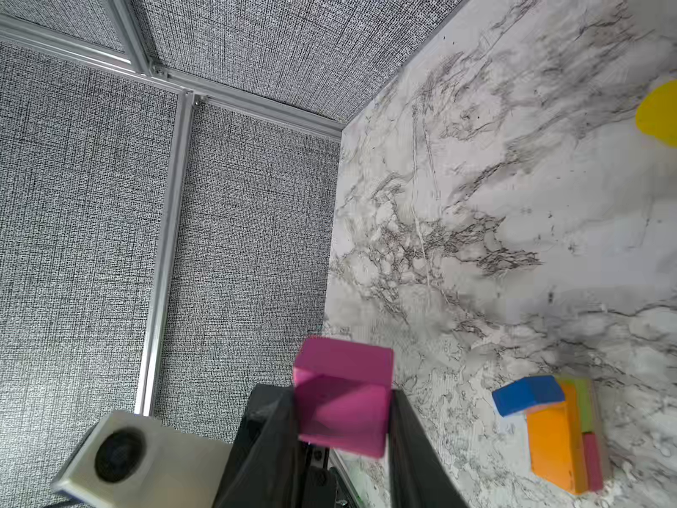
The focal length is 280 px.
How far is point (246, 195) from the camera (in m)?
0.745
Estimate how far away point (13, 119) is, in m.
0.567
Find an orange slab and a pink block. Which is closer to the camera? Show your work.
Orange slab: pixel (553, 424), depth ≈ 18.6 cm
Pink block: pixel (341, 373), depth ≈ 8.2 cm
Compare the depths: 8.2 < 18.6
Closer: pink block
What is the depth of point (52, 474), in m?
0.573
